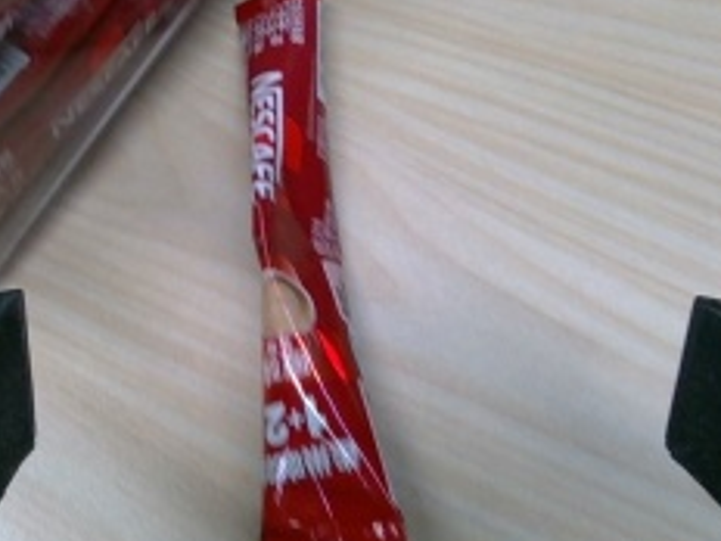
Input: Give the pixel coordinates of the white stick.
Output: not in view
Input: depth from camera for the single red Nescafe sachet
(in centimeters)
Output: 13.5
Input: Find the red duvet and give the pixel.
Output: not found
